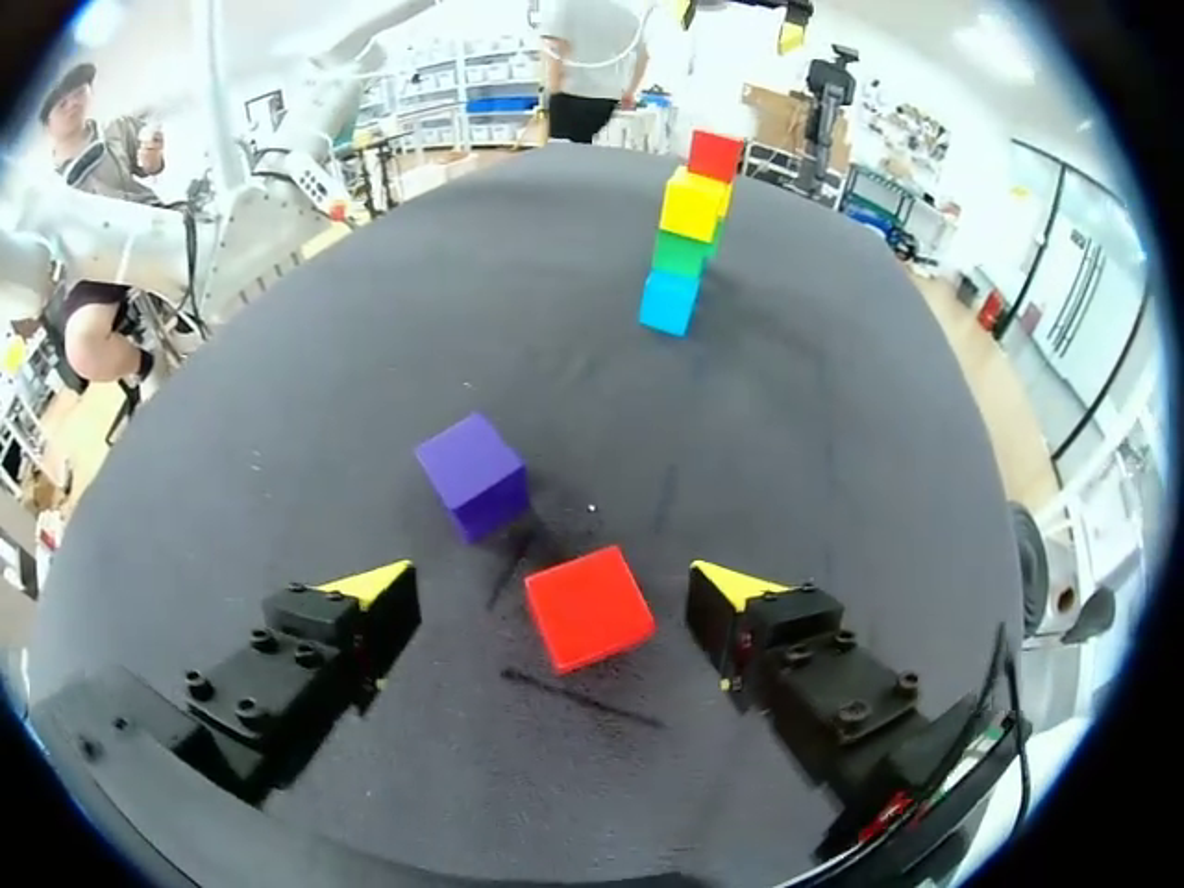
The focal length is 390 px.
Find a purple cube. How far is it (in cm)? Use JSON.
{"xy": [474, 470], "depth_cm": 13.0}
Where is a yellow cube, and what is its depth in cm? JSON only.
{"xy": [692, 202], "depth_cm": 17.8}
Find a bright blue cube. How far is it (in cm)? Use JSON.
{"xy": [668, 296], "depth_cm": 21.5}
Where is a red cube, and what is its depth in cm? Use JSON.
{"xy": [589, 611], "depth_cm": 10.2}
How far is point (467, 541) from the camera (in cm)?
14.4
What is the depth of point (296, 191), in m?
0.44
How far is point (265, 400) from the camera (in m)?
0.19
